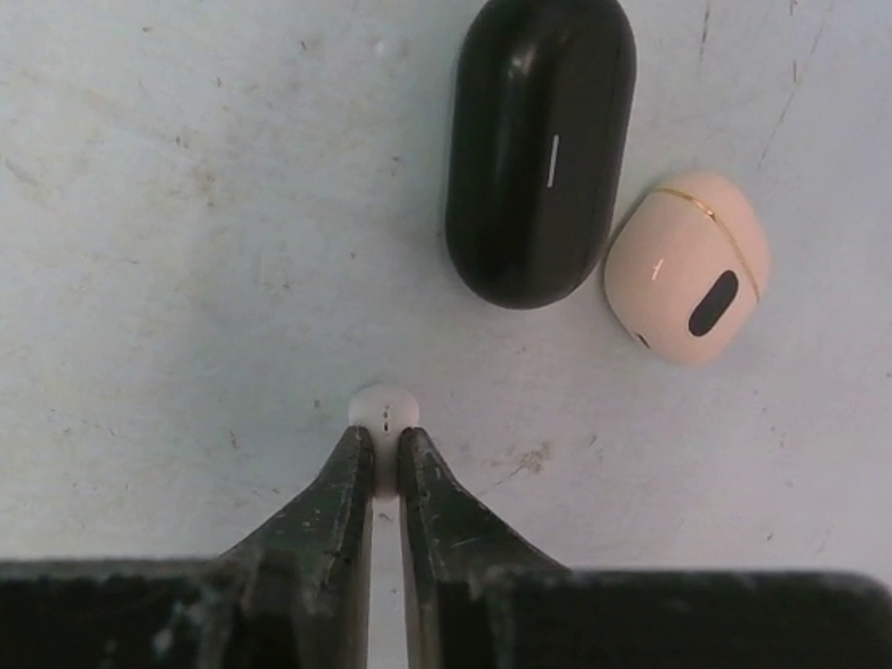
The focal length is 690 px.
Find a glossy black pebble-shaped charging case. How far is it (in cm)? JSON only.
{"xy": [548, 52], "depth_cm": 12.4}
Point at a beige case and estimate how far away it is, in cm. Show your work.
Pixel: (689, 237)
Edges: (637, 337), (742, 195)
Size in pixels = sqrt((742 - 637)**2 + (337 - 195)**2) = 177 px
Real size ~ 4.4 cm
Depth = focal length * real size / size in pixels = 690 * 4.4 / 177 = 17.2 cm
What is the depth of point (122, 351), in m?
0.124
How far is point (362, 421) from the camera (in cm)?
15.8
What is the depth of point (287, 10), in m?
0.118
